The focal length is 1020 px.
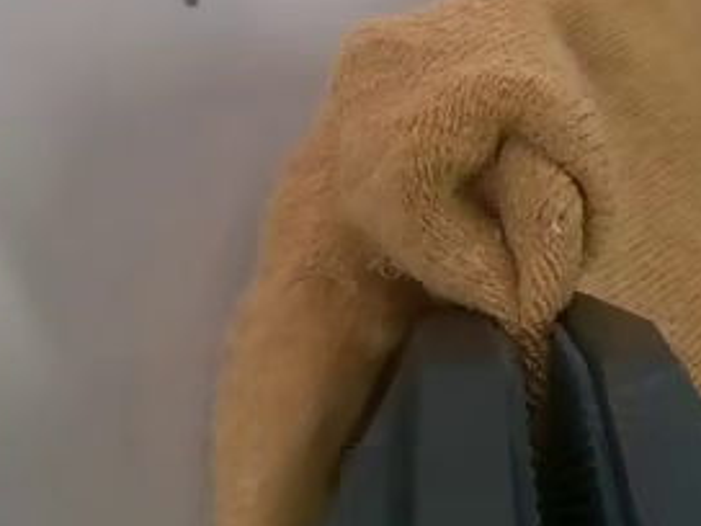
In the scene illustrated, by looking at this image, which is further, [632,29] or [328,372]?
[632,29]

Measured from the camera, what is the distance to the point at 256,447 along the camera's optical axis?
104 millimetres

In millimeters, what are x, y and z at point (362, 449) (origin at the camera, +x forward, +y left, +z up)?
(73, -1, -13)

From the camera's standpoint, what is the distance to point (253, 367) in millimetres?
107

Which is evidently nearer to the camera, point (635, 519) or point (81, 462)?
point (635, 519)

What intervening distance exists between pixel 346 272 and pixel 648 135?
63 millimetres

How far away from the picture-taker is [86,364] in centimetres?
11.0

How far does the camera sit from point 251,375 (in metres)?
0.107

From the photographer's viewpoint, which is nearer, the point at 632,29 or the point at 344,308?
the point at 344,308

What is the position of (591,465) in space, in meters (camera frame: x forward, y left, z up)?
(0.071, -0.017, -0.014)

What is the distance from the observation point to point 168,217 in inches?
4.77

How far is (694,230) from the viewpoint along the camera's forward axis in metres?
0.139

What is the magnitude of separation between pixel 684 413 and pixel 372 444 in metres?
0.023

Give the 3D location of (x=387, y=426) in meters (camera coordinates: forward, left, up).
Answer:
(0.074, -0.003, -0.012)

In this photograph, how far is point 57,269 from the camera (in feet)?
0.369

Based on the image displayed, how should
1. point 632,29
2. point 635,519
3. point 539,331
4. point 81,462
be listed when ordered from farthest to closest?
1. point 632,29
2. point 81,462
3. point 539,331
4. point 635,519

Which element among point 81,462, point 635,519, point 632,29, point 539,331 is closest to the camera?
point 635,519

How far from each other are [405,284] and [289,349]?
0.047ft

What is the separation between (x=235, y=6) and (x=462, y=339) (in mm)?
77

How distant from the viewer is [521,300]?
3.47 inches

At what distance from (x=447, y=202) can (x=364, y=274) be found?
12 mm

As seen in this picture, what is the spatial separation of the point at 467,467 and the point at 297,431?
1.40 inches

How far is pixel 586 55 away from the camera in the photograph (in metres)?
0.145
